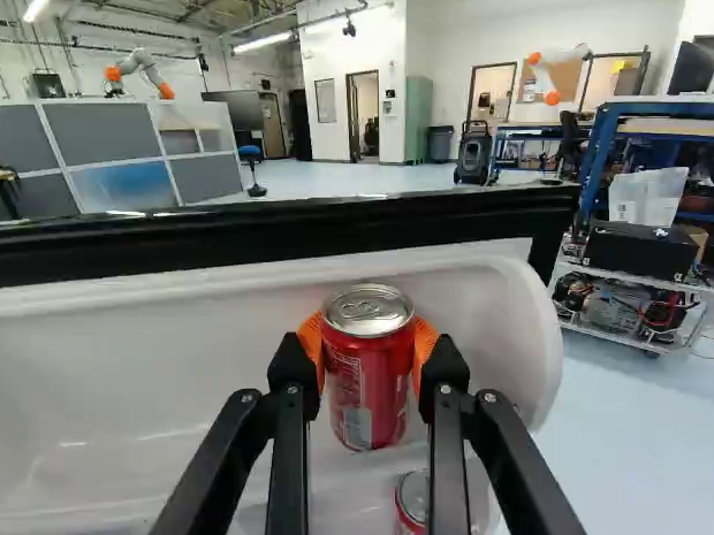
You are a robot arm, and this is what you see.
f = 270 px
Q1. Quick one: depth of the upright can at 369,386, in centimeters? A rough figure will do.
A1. roughly 15cm

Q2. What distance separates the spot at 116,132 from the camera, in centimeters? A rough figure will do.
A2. roughly 278cm

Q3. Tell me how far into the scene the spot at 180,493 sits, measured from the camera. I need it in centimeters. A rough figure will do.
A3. roughly 8cm

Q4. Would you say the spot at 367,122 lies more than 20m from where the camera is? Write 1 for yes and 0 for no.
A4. 0

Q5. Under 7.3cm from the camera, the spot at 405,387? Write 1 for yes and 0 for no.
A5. 0

